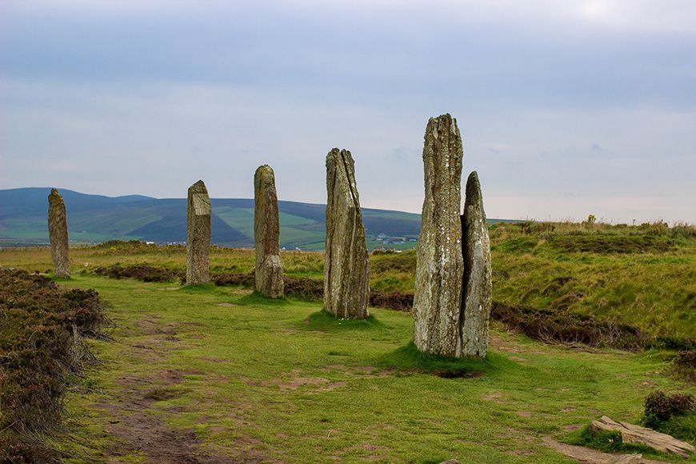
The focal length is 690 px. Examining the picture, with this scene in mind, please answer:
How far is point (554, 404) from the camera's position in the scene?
492 inches

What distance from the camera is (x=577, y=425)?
10977 mm

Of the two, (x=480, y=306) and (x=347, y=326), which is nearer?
(x=480, y=306)

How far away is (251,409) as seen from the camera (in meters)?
11.5

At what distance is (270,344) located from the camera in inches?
711

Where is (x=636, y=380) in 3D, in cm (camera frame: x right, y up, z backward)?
(609, -313, -1448)

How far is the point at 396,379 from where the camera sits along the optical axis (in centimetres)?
1424

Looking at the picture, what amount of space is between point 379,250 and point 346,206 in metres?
29.0

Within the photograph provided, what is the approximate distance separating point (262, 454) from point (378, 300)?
18.4m

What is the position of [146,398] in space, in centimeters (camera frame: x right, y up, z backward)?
(-341, -282, -1158)

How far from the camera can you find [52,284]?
24.7m

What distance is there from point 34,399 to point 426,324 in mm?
8701

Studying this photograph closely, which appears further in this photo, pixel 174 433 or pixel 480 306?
pixel 480 306

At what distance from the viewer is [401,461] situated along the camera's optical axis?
9141 millimetres

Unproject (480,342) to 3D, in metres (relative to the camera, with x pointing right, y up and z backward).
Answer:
(2.98, -2.48, -15.45)

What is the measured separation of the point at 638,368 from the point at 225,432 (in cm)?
1030

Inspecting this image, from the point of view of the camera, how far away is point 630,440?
9.64 metres

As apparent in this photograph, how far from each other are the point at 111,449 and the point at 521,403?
287 inches

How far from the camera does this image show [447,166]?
628 inches

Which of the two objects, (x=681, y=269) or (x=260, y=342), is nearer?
(x=260, y=342)

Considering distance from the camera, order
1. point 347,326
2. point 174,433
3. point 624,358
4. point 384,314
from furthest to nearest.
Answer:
point 384,314, point 347,326, point 624,358, point 174,433

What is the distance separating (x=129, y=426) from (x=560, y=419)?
22.4ft

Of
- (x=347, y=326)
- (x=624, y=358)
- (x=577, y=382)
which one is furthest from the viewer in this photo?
(x=347, y=326)
